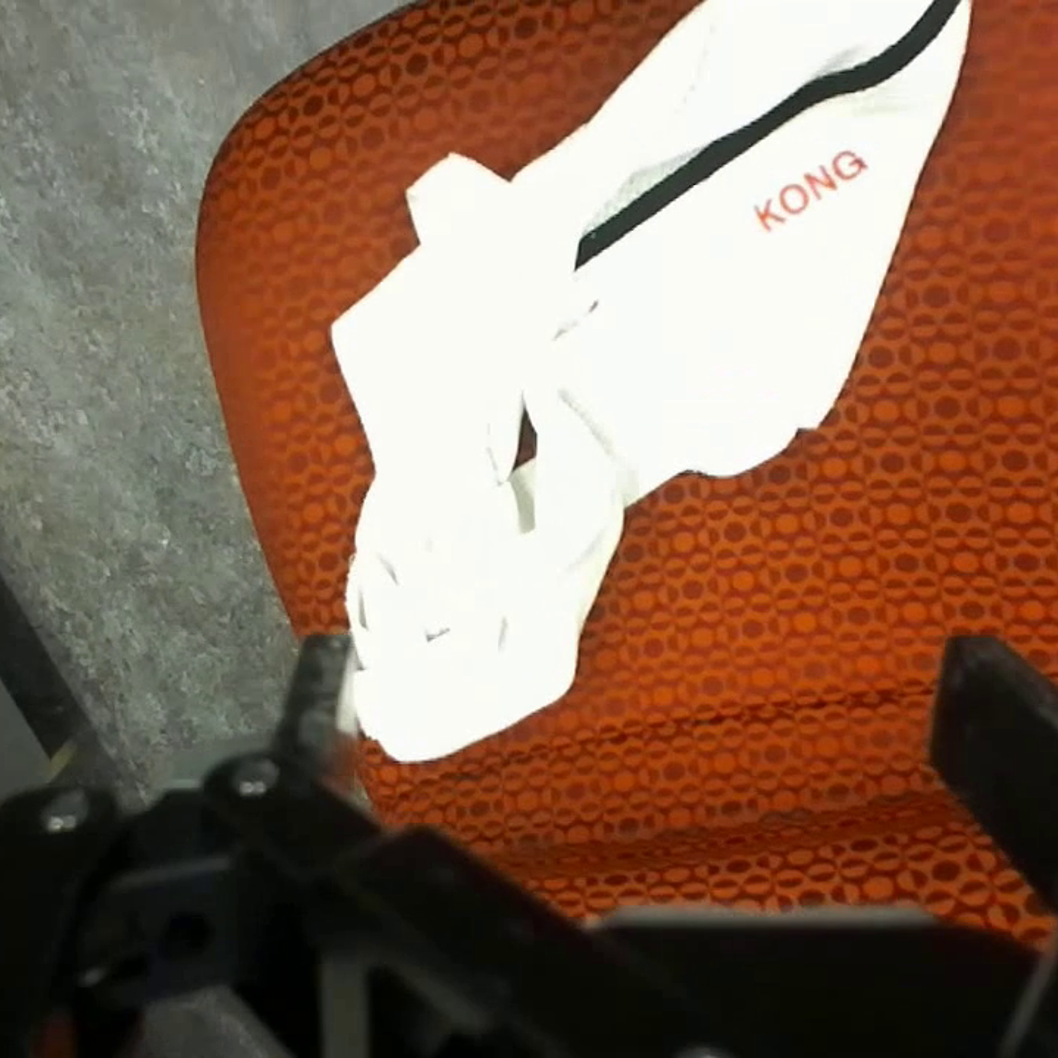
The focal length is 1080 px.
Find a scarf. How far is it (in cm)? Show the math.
Position in the image: (692, 353)
Endpoints: (446, 157), (765, 460)
Size in the image = √((765 - 446)² + (460 - 157)²) = 440 px
Real size ≈ 23.3 cm
Distance from the camera = focal length × real size / size in the image = 1080 × 23.3 / 440 = 57.2 cm
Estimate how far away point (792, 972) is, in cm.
8.9
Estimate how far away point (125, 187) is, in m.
1.100
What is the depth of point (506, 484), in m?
0.590
